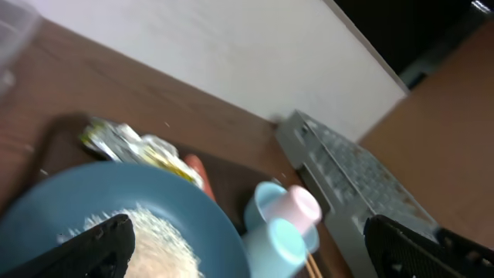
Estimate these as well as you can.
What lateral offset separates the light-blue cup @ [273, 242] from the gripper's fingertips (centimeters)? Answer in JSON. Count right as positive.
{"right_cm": 2.6}
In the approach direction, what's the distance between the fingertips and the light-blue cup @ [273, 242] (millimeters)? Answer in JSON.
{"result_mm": 112}
